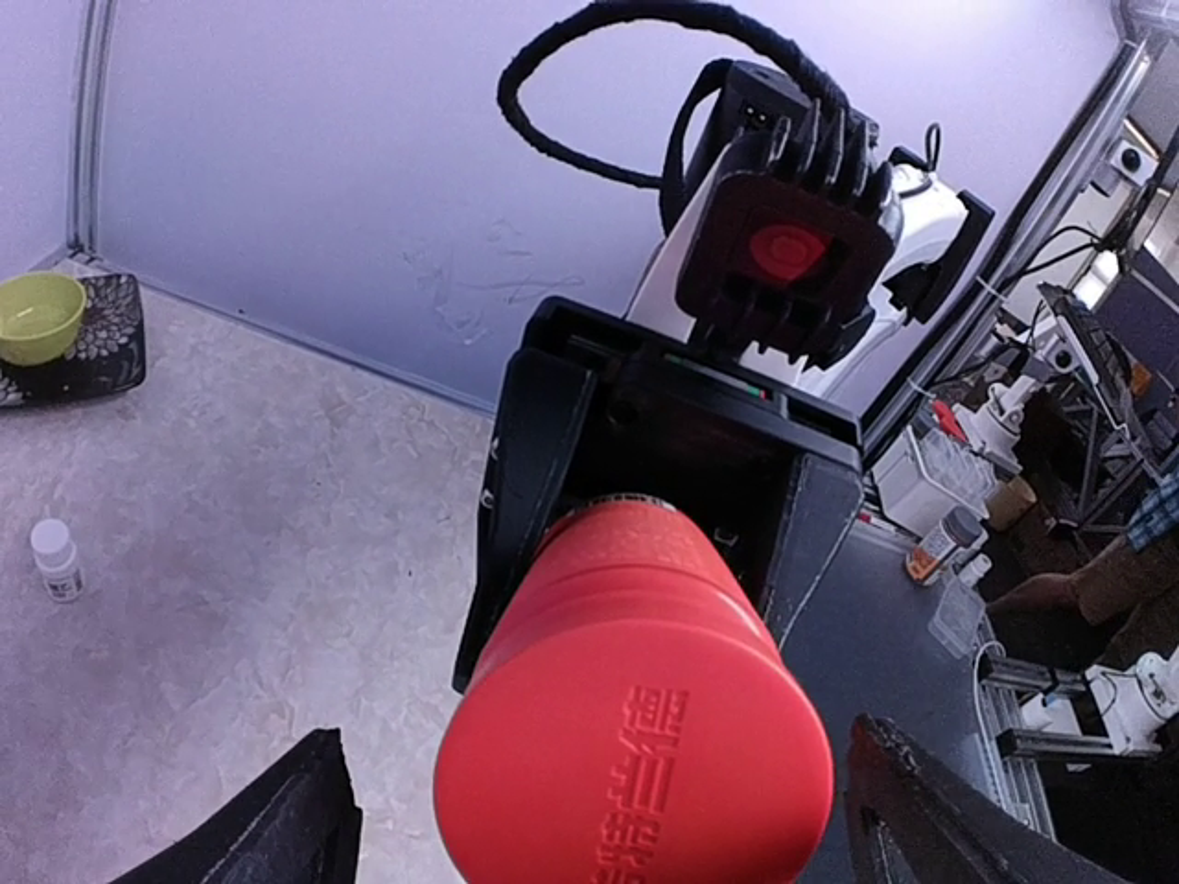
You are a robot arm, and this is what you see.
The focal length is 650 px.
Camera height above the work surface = 16.8 in.
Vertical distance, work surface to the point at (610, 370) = 13.4 in.
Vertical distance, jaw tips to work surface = 13.2 in.
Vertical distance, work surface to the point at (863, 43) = 19.4 in.
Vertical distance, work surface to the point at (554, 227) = 7.4 in.
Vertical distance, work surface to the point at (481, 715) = 14.1 in.
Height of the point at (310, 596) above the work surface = 0.0 in.
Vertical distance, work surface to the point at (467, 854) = 13.5 in.
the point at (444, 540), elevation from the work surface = 0.0 in.
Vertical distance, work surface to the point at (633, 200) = 9.7 in.
